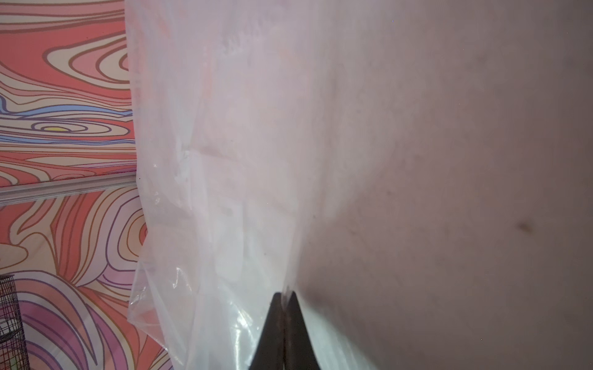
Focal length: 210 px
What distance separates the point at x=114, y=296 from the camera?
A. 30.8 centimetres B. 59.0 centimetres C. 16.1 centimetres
B
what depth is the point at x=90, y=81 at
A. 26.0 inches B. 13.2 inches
B
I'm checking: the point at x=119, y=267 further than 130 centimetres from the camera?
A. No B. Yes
A
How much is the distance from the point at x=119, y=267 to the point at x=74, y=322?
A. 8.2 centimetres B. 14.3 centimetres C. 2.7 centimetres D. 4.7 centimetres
B
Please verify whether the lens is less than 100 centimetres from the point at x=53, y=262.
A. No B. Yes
B
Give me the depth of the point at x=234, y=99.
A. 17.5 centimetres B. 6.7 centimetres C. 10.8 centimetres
C
